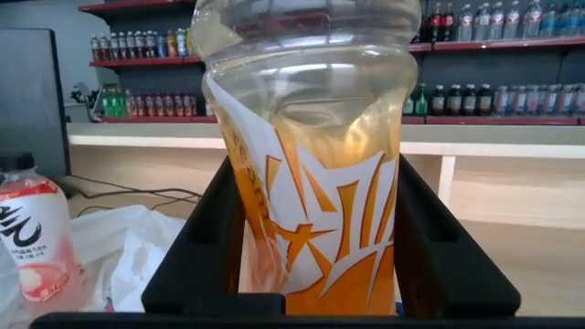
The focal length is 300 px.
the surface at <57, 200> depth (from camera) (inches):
13.9
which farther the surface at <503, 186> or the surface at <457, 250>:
surface at <503, 186>
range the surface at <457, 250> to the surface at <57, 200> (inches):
16.7
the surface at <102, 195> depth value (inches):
29.4
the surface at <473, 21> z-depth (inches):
64.3
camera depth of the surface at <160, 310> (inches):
2.5
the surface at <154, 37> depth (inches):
77.9
